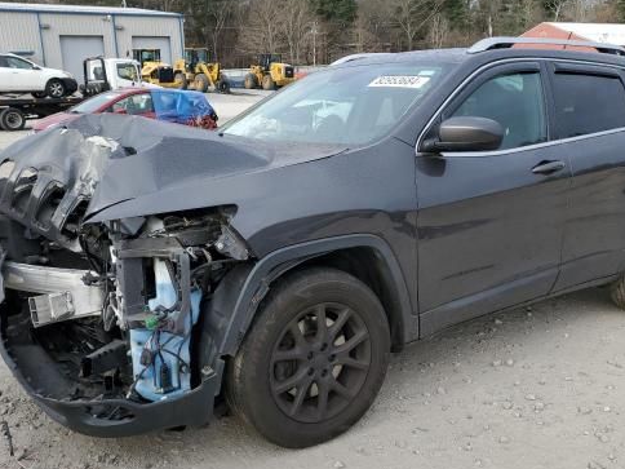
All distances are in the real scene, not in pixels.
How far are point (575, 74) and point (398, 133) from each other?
1572mm

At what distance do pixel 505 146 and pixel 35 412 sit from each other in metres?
2.86

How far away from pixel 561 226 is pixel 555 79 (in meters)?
0.89

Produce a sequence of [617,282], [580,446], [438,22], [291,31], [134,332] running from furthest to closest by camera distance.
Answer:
1. [438,22]
2. [291,31]
3. [617,282]
4. [580,446]
5. [134,332]

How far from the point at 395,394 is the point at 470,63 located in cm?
184

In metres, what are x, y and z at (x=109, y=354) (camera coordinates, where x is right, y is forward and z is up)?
(-0.87, 2.81, -0.51)

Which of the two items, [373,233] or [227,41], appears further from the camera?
[227,41]

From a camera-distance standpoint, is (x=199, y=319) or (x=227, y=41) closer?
(x=199, y=319)

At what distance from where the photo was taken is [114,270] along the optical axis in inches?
107

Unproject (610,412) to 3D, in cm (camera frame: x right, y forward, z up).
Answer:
(156, 346, -93)

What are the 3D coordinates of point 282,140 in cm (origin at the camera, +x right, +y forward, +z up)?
(-17, 360, 51)

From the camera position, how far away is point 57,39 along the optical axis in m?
44.6

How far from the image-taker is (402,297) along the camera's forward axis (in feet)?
10.5

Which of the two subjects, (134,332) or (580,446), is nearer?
(134,332)

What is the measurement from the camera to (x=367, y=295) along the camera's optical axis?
10.1ft

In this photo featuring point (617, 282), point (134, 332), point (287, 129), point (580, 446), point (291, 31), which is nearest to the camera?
point (134, 332)

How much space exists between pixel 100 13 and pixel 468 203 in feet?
157

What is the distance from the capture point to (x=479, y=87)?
3.57 meters

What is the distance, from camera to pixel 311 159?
9.78 ft

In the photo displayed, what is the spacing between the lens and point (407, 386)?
3.73 m

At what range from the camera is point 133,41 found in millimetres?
48309

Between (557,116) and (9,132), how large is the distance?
19.8 m

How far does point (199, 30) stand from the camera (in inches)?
2815
